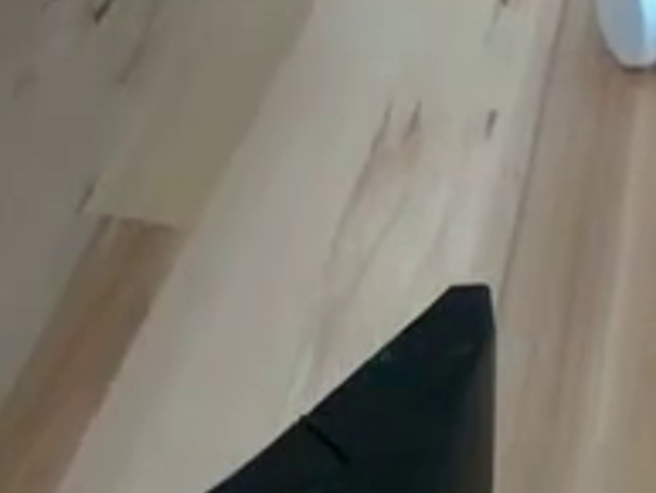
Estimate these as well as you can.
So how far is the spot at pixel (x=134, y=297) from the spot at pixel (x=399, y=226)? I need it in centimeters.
about 8.3 cm

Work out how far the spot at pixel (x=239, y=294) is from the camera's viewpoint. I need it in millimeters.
about 339 mm

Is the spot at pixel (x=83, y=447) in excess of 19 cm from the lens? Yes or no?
yes

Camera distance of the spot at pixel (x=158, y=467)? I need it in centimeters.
about 30.0 cm

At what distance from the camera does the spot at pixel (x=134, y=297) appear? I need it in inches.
about 13.4 in

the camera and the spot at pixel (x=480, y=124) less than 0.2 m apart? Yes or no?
no

